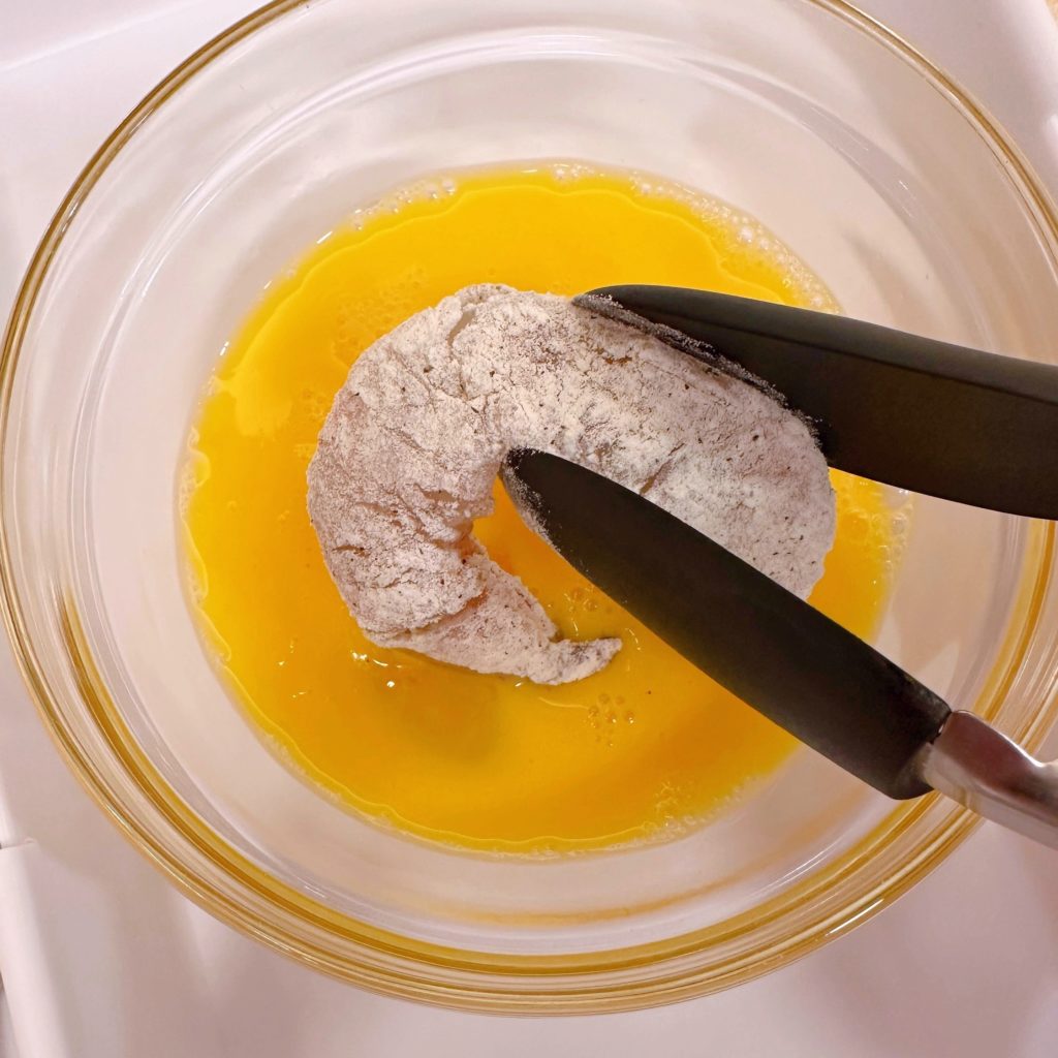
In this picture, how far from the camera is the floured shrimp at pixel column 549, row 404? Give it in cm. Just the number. 17.7
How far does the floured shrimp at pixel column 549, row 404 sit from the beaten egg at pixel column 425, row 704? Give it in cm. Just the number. 5.4
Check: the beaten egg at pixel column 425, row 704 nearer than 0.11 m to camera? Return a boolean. false
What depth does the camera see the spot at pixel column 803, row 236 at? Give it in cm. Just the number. 21.9
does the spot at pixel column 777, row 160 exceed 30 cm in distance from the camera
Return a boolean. false
